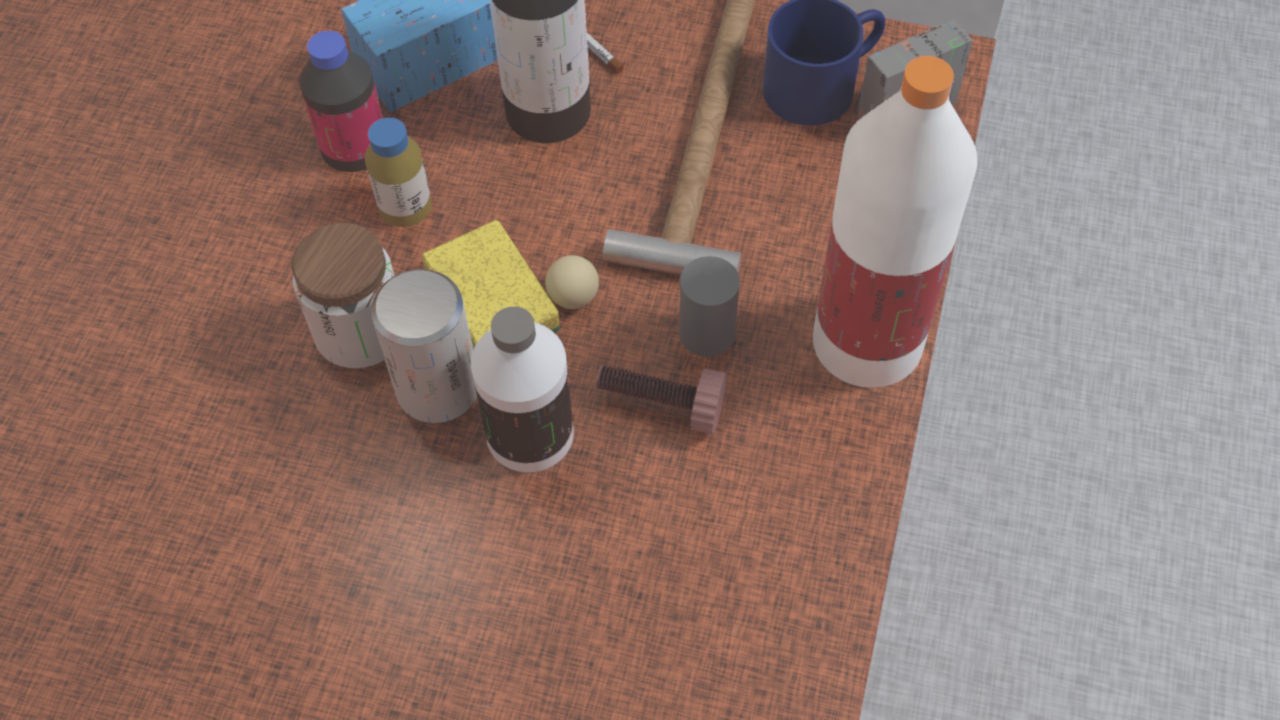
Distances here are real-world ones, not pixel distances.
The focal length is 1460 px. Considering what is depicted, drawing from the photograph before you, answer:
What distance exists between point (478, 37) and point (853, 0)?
558 mm

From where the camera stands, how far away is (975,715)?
175.9cm

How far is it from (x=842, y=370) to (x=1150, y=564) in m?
0.904

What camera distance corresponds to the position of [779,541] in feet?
3.547

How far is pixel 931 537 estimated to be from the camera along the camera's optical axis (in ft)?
6.166

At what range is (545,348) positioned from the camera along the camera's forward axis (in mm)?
1020

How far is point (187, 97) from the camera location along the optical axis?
51.59 inches

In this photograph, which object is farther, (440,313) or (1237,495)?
(1237,495)

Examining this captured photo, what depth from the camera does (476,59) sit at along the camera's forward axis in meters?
1.311

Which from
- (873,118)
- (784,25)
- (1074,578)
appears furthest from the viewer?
(1074,578)

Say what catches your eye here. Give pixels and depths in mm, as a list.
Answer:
- bottle [523, 392]: 1017 mm
- can [426, 344]: 1034 mm

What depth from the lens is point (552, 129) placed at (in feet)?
4.144

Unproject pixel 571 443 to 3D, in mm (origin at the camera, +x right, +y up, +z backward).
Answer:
(-53, -64, -1125)

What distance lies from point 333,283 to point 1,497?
11.97 inches

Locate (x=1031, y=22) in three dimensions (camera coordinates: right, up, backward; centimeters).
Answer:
(62.5, 53.9, -233.8)

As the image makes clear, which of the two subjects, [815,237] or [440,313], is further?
[815,237]

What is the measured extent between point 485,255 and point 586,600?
30.1 centimetres

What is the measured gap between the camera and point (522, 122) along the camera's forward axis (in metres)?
1.263
